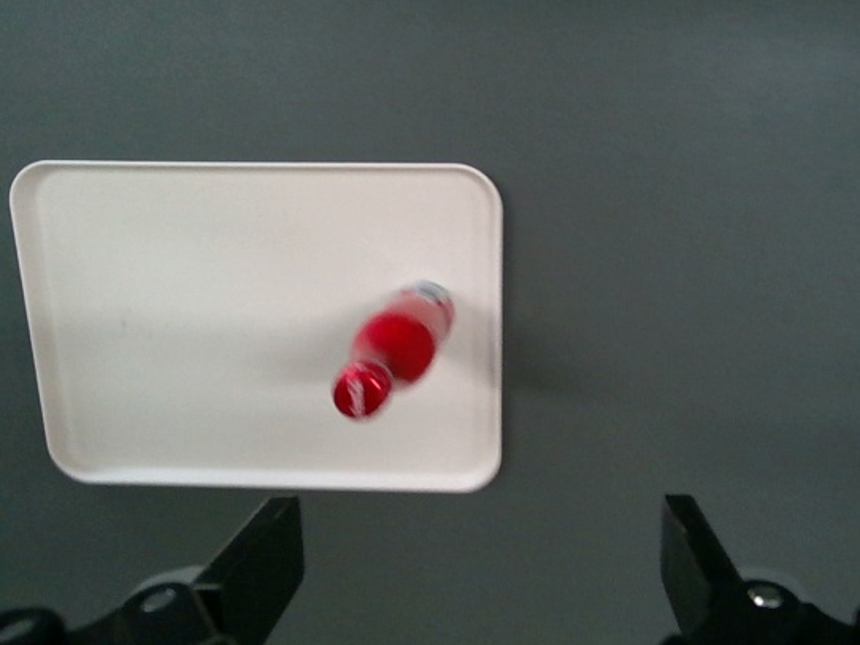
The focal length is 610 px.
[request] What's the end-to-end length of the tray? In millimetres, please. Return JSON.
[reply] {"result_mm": 390}
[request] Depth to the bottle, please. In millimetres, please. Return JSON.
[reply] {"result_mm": 359}
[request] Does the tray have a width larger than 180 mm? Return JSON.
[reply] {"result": true}
